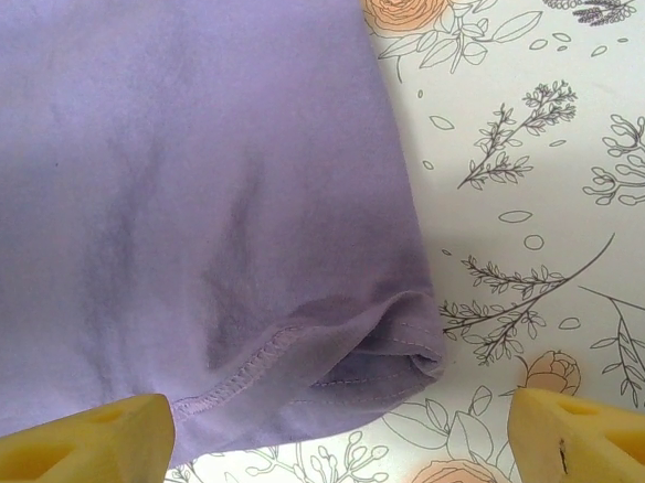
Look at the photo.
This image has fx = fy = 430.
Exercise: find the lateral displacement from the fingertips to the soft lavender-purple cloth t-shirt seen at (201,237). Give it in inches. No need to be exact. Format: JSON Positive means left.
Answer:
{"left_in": 2}
